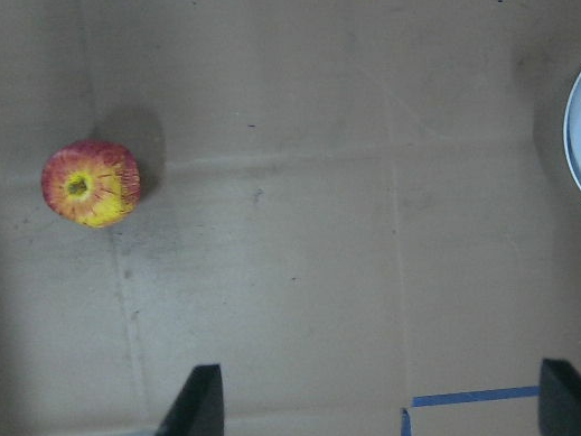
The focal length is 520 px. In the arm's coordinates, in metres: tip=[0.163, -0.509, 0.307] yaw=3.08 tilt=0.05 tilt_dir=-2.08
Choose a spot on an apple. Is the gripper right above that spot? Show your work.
Apple: at (88, 178)
Going straight down, the gripper lands at: (348, 233)
Gap right in the image ≈ -0.198 m
Gap up in the image ≈ 0.057 m
Image right, in the arm's axes = (cos(yaw), sin(yaw)) = (cos(3.08), sin(3.08)) = (-0.998, 0.062)
Image up, in the arm's axes = (-sin(yaw), cos(yaw)) = (-0.062, -0.998)
Move = gap right × image right + gap up × image up = -0.198 × (-0.998, 0.062) + 0.057 × (-0.062, -0.998) = (0.194, -0.069) m
New position = tip + move = (0.163, -0.509) + (0.194, -0.069) = (0.357, -0.578) m
Distance to move = √(0.194² + (-0.069)²) = 0.206 m
Lined up (within 0.02 m)? 0.206 ≥ 0.02, so no
